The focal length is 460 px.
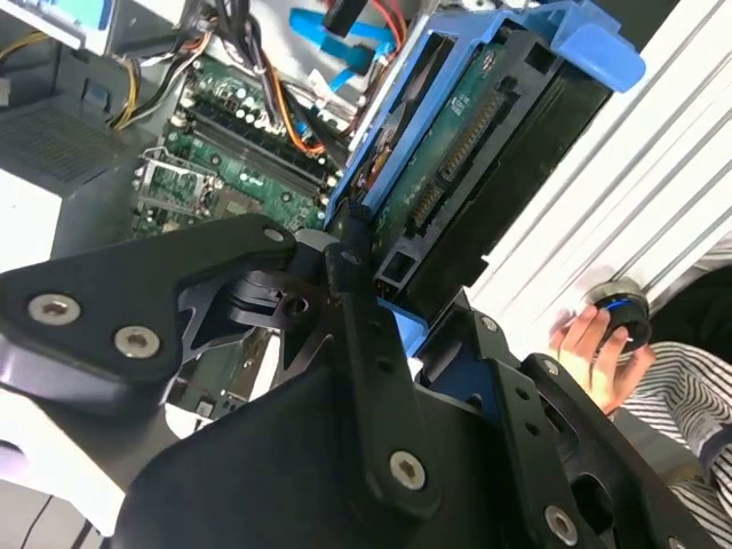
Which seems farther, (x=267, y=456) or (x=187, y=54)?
(x=187, y=54)

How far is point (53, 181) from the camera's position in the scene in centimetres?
31.5

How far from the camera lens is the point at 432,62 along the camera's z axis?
169 mm

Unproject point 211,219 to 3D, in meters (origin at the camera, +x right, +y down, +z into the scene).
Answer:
(-0.157, -0.053, 0.464)

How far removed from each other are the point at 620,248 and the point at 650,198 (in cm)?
5.9

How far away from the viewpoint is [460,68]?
131 mm

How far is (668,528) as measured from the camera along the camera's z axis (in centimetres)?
8.2

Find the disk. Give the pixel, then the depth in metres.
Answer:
[480,150], 0.114 metres

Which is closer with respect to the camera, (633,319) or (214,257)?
(214,257)

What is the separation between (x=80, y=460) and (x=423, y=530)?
49 millimetres

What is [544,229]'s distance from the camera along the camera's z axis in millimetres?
472

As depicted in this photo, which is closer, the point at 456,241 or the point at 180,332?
the point at 180,332

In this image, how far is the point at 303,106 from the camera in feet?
1.179

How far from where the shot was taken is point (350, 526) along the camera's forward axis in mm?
62

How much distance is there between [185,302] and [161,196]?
1.342 feet

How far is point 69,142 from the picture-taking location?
36.0 centimetres

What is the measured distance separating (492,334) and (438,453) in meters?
0.055

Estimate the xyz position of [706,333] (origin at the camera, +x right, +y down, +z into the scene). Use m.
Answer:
(0.552, 0.101, 0.723)
